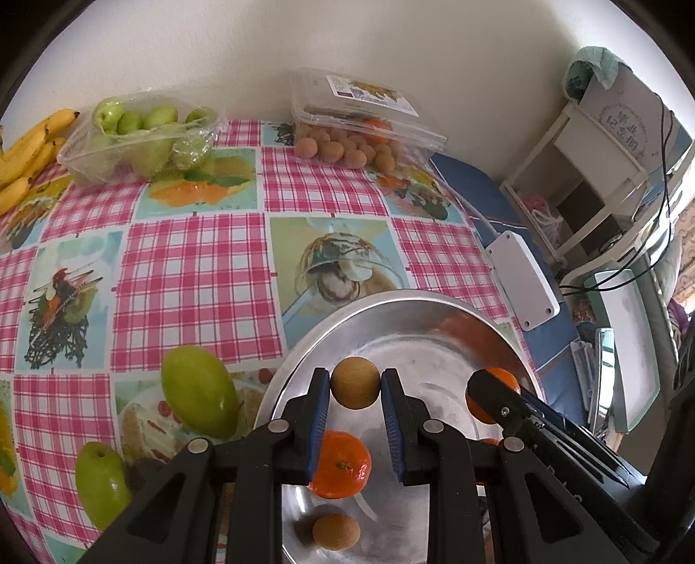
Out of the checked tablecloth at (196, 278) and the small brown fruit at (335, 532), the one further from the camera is the checked tablecloth.
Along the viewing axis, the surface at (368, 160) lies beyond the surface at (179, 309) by 13.5 centimetres.
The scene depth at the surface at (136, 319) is 13.8 centimetres.
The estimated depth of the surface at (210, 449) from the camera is 6.1 centimetres.
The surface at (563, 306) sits 34.0 centimetres from the camera.
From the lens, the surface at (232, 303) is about 16.9 centimetres away.
